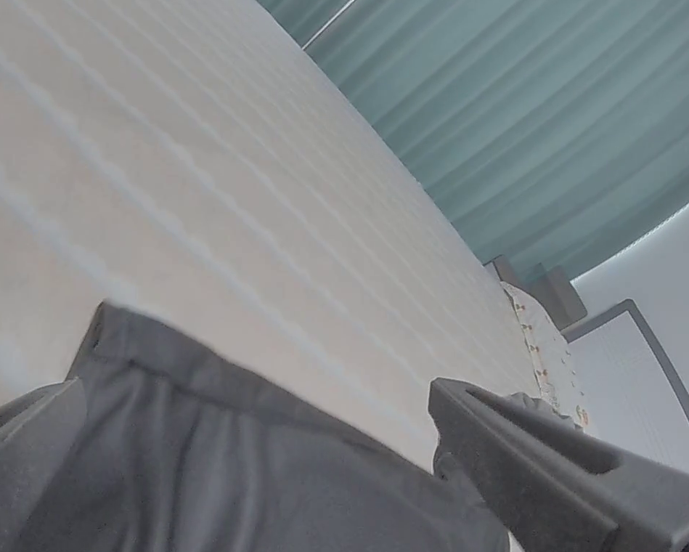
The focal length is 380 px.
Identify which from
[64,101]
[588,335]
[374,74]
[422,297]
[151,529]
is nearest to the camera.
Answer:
[151,529]

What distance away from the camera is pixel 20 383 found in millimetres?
135

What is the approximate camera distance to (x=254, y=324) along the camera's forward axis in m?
0.29

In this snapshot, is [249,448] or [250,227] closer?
[249,448]

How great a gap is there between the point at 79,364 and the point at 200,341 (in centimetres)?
7.5

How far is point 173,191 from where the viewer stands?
27.8 centimetres

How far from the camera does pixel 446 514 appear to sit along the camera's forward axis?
374 millimetres

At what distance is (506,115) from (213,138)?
1391 mm

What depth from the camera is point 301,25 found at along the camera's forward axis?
1212 millimetres

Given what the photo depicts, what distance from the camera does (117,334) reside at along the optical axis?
17.5 cm

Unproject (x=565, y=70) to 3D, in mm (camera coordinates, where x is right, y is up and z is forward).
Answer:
(905, 745, 1268)

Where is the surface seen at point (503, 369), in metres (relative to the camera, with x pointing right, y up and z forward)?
(0.377, -0.224, 0.887)

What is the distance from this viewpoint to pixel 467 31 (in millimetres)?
1206

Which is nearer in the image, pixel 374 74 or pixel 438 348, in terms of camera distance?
pixel 438 348

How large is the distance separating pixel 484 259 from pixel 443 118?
2.413 ft

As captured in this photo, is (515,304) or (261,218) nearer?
(261,218)

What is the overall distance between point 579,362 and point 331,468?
165.0cm

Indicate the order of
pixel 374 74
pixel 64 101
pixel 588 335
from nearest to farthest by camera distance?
pixel 64 101 < pixel 374 74 < pixel 588 335

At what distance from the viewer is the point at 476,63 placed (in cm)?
128.0

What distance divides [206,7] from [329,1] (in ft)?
2.59

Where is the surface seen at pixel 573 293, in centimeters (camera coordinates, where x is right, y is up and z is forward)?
(112.5, -11.7, 177.3)

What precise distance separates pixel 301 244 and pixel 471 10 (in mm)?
1290

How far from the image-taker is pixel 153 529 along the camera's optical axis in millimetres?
155
